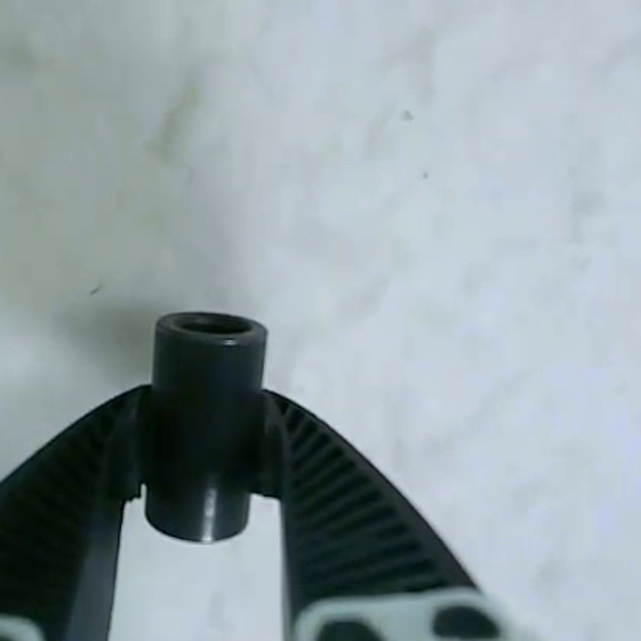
* **width (the black sleeve at x=205, y=349):** 20 millimeters
* **the black sleeve at x=205, y=349 camera range:** 115 millimeters
* **true length of the black sleeve at x=205, y=349:** 40 millimeters
